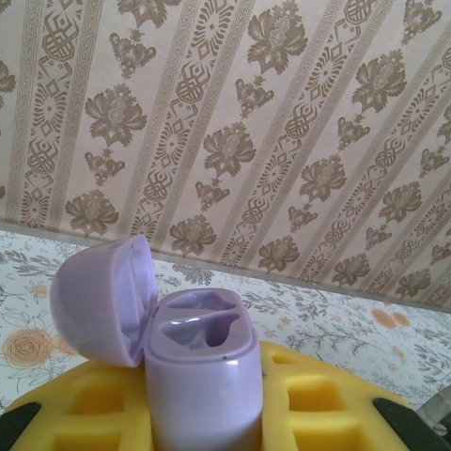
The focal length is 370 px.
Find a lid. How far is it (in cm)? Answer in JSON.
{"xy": [98, 301], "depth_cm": 6.5}
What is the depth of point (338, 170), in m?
0.495
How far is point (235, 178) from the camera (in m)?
0.482
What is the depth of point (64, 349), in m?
0.335
